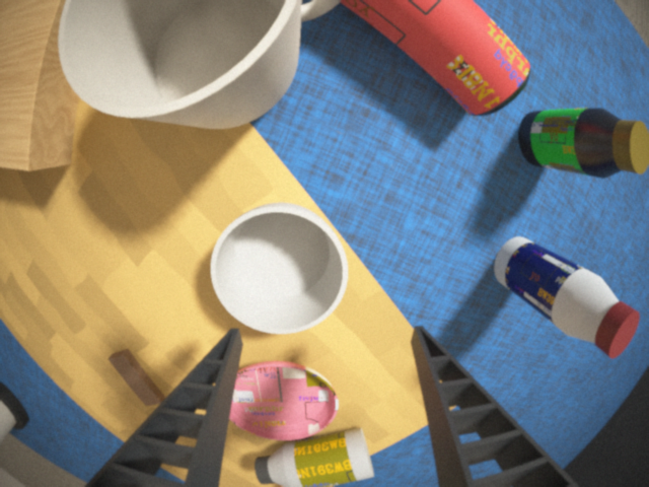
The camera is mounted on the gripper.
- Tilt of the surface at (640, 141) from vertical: 90 deg
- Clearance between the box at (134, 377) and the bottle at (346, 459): 4 inches
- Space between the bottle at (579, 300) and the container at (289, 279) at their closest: 5 inches
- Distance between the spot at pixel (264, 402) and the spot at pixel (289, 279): 5 inches
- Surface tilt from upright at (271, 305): 9 deg
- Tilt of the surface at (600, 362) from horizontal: 0 deg
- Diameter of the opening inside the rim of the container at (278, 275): 3 inches
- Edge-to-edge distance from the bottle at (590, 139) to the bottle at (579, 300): 2 inches
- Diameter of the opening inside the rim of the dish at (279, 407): 4 inches
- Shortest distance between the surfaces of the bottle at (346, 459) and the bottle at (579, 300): 7 inches
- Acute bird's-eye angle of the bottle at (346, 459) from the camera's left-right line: 15 deg
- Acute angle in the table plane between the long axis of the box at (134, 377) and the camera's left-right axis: 69 deg
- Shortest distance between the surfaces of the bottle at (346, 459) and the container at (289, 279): 5 inches
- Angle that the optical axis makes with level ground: 72 deg
